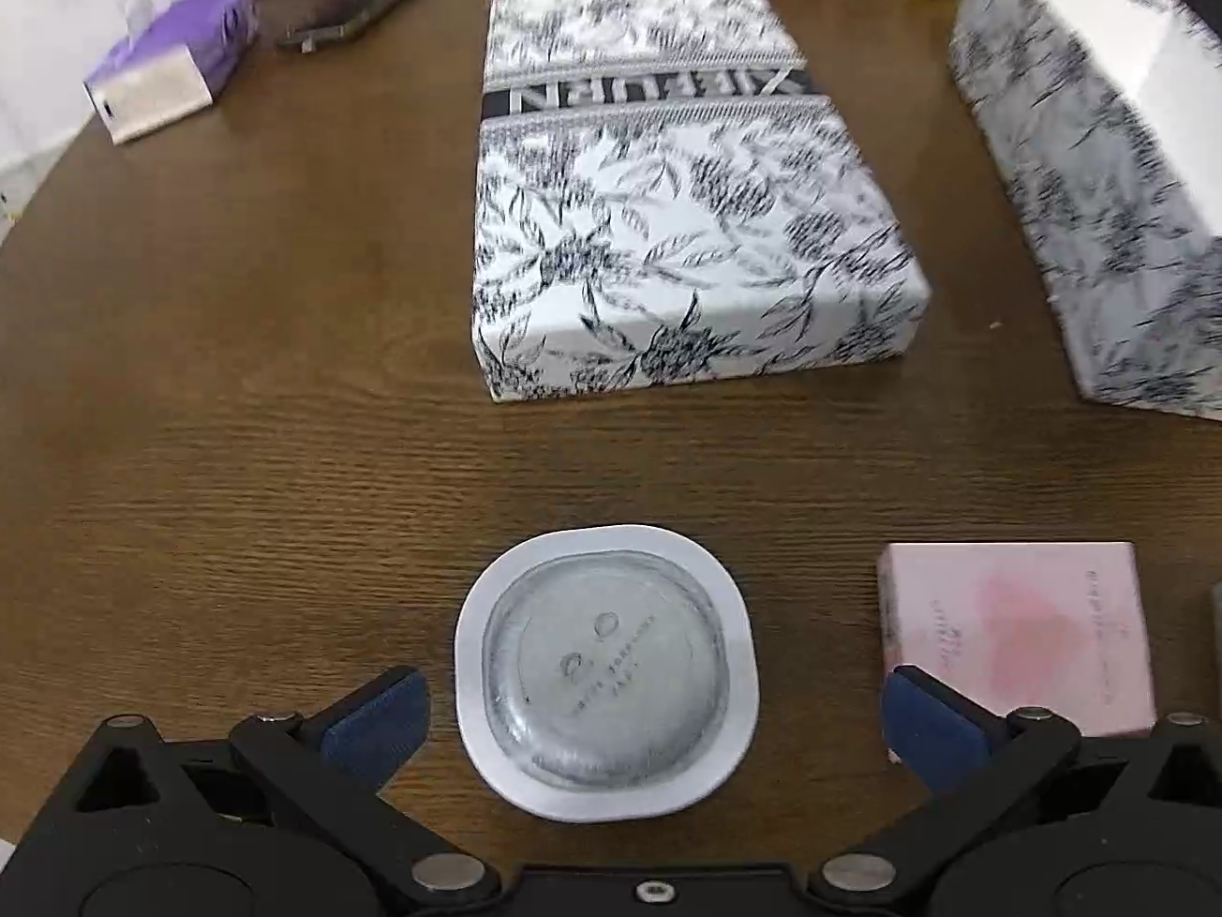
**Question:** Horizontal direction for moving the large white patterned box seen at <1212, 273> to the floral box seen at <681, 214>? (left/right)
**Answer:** left

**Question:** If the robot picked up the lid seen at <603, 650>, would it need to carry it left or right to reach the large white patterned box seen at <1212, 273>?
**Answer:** right

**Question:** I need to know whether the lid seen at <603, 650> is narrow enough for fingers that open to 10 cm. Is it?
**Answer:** yep

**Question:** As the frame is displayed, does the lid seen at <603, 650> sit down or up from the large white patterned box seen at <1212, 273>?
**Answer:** down

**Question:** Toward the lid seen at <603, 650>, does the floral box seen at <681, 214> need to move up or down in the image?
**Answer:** down

